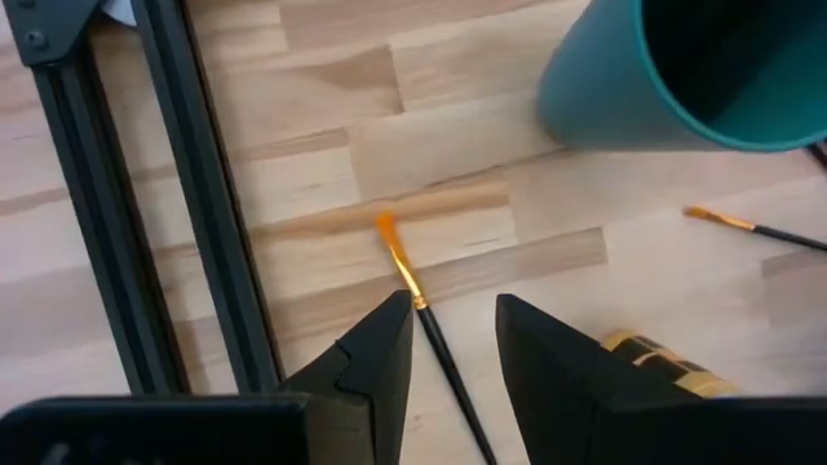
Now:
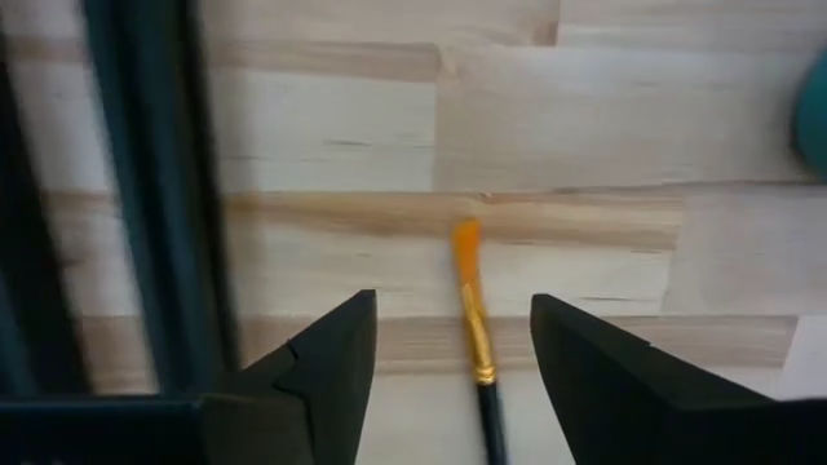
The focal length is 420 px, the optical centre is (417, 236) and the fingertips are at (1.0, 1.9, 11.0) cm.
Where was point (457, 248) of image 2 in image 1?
[382, 231]
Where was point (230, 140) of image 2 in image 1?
[249, 199]
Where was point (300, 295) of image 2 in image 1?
[301, 280]
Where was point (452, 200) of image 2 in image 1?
[374, 204]
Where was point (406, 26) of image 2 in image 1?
[326, 121]
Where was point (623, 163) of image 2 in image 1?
[460, 162]
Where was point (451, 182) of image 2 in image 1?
[371, 194]
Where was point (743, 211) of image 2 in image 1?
[537, 172]
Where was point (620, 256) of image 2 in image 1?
[479, 214]
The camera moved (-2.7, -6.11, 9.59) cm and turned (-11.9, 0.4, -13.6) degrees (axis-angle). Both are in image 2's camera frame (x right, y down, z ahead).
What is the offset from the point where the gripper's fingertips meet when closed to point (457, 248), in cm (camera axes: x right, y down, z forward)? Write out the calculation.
Same point in image 1: (382, 231)
Lens distortion: small
Without the rotation = (382, 231) rotated by (11.9, -0.4, 13.6) degrees = (391, 134)
Disparity in y = 134 - 248 = -114 px
Pixels from centre = 134 - 236 = -102 px
Depth = (focal length × move down - pixels from centre × move ahead) / disparity = (420 × (-6.11) - (-102) × 9.59) / (-114) = (-2566.2 - (-978.18)) / (-114) = -1588.02 / (-114) = 13.9 cm
Right of the camera = (x - centre x) × depth / focal length = (457 - 417) × 13.9 / 420 = 1.3 cm
Down from the camera = (y - centre y) × depth / focal length = (248 - 236) × 13.9 / 420 = 0.4 cm
Offset = (right, down, depth) - fingertips = (1.3, 0.4, 13.9) - (1.0, 1.9, 11.0) = (0.3, -1.5, 2.9) cm
Between the fingers? no
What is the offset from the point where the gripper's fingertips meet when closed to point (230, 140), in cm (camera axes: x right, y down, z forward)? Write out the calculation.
Same point in image 1: (249, 199)
Lens distortion: small
Without the rotation = (249, 199) rotated by (11.9, -0.4, 13.6) degrees = (262, 67)
Disparity in y = 67 - 140 = -73 px
Pixels from centre = 67 - 236 = -169 px
Depth = (focal length × move down - pixels from centre × move ahead) / disparity = (420 × (-6.11) - (-169) × 9.59) / (-73) = (-2566.2 - (-1620.71)) / (-73) = -945.49 / (-73) = 13.0 cm
Right of the camera = (x - centre x) × depth / focal length = (230 - 417) × 13.0 / 420 = -5.8 cm
Down from the camera = (y - centre y) × depth / focal length = (140 - 236) × 13.0 / 420 = -3.0 cm
Offset = (right, down, depth) - fingertips = (-5.8, -3.0, 13.0) - (1.0, 1.9, 11.0) = (-6.8, -4.9, 2.0) cm
Between the fingers? no
